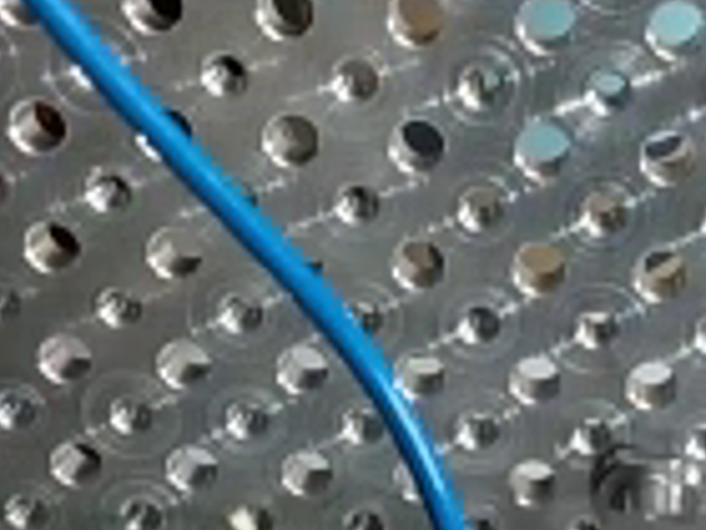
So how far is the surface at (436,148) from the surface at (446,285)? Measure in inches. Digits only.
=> 0.9
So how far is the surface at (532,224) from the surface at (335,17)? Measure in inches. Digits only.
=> 1.8
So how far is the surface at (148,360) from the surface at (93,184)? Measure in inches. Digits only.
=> 1.2
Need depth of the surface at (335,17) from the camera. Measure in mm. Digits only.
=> 243
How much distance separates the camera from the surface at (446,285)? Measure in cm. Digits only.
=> 25.5
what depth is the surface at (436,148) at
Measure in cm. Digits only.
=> 25.0
